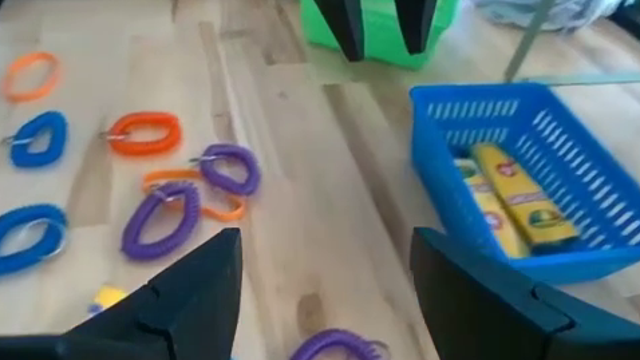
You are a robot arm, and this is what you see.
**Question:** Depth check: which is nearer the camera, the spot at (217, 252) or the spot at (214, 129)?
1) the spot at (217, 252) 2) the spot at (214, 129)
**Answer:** 1) the spot at (217, 252)

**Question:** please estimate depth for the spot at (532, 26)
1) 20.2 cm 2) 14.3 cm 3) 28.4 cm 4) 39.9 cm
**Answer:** 4) 39.9 cm

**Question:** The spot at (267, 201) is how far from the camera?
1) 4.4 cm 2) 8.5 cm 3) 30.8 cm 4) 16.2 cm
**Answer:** 3) 30.8 cm

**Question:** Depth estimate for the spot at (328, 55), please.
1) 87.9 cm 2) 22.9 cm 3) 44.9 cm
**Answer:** 3) 44.9 cm

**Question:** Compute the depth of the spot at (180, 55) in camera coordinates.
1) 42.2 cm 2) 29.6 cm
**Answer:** 1) 42.2 cm

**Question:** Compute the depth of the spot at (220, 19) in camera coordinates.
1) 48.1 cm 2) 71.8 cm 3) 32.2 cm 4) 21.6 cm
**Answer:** 1) 48.1 cm

